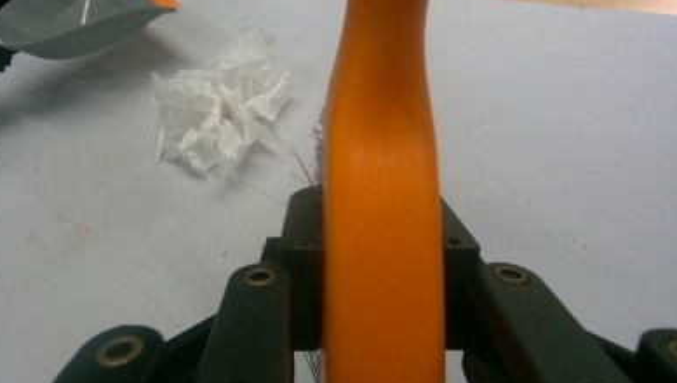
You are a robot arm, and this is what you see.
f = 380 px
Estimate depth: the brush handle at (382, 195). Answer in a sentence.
Looking through the camera, the brush handle at (382, 195) is about 0.073 m away.
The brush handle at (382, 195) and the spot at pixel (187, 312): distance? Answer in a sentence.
The estimated distance from the spot at pixel (187, 312) to the brush handle at (382, 195) is 0.170 m.
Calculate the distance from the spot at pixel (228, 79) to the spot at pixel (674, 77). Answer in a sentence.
The segment joining the spot at pixel (228, 79) and the spot at pixel (674, 77) has a length of 0.309 m.
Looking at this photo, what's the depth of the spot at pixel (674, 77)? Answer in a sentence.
The spot at pixel (674, 77) appears at a camera distance of 0.258 m.
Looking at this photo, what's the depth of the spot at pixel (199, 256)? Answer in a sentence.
Seen from the camera, the spot at pixel (199, 256) lies at a depth of 0.225 m.
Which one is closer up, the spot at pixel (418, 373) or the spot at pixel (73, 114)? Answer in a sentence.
Measured from the camera, the closer of the spot at pixel (418, 373) and the spot at pixel (73, 114) is the spot at pixel (418, 373).
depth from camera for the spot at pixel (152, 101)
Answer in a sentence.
From where the picture was taken, the spot at pixel (152, 101) is about 0.351 m away.
